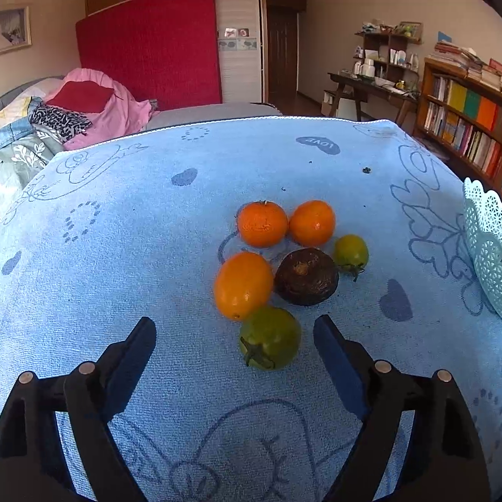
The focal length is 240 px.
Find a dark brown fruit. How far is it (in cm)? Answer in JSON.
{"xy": [306, 276], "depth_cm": 14.2}
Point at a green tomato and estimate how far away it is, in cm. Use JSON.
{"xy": [270, 333], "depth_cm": 11.1}
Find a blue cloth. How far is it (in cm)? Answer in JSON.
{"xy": [124, 229], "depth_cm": 20.7}
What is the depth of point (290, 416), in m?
0.107
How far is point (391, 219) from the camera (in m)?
0.206
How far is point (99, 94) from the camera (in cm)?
119.3
